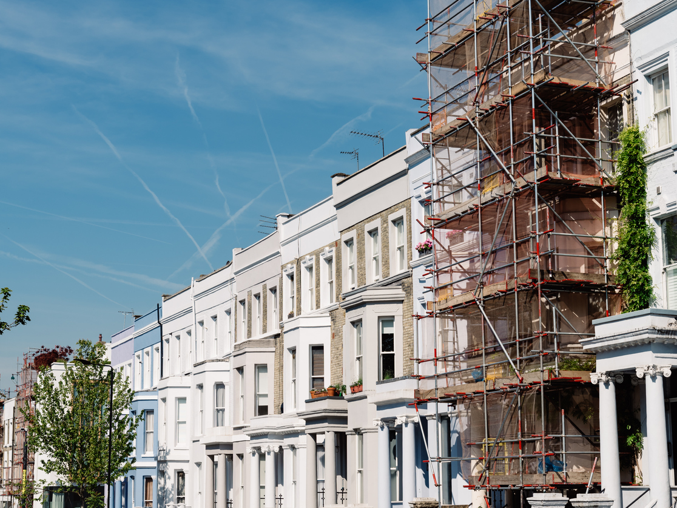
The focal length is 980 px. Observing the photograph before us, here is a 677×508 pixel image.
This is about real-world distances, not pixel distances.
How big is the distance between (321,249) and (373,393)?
8.03m

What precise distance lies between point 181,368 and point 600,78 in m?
33.9

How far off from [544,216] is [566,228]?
0.77 meters

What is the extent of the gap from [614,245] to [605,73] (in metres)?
4.07

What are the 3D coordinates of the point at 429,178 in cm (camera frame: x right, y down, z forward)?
(285, -235, 3051)

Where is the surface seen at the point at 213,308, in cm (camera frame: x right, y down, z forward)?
(-616, 266, 4824)

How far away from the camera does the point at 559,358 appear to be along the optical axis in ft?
72.8

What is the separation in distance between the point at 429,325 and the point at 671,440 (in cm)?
1085

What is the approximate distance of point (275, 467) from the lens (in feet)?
127

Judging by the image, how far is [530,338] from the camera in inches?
887

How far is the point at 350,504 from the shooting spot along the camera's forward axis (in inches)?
1276

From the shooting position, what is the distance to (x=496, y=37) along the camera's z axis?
2581cm

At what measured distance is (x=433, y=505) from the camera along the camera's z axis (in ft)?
76.8

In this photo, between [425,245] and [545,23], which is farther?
[425,245]

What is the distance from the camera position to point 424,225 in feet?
99.5

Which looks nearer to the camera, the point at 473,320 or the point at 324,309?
the point at 473,320

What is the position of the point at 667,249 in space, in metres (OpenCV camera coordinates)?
(7.07, -0.10, 20.97)

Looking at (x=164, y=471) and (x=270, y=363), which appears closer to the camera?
(x=270, y=363)

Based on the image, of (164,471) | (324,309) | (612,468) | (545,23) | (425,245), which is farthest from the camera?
(164,471)

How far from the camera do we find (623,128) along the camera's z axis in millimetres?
22510

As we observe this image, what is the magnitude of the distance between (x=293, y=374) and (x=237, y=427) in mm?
5871

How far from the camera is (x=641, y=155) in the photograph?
2162 centimetres

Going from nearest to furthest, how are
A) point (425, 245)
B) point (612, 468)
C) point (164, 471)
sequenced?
point (612, 468), point (425, 245), point (164, 471)
